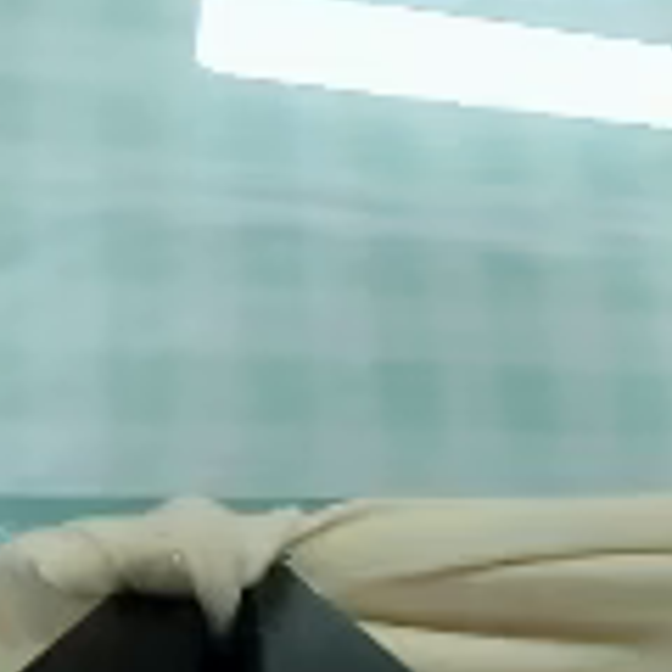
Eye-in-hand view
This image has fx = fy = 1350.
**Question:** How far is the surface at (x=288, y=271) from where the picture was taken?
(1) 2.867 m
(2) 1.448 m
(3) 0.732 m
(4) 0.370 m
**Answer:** 3

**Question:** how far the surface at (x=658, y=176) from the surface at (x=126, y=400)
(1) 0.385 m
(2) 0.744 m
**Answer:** 1

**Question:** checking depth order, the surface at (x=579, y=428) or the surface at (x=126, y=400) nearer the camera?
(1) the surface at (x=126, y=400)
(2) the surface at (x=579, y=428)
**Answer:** 1

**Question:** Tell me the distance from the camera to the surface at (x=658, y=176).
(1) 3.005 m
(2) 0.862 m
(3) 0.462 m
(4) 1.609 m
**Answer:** 2

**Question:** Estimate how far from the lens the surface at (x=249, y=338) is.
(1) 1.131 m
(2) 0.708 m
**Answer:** 2

